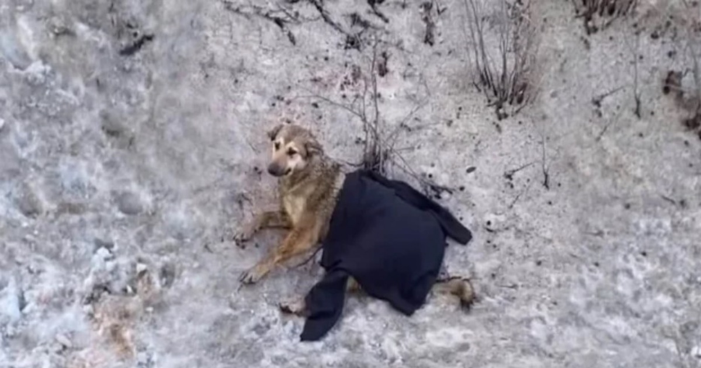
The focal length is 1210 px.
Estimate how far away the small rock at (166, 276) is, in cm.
494.9
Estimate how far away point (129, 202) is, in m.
5.137
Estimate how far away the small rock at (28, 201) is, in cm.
501.2
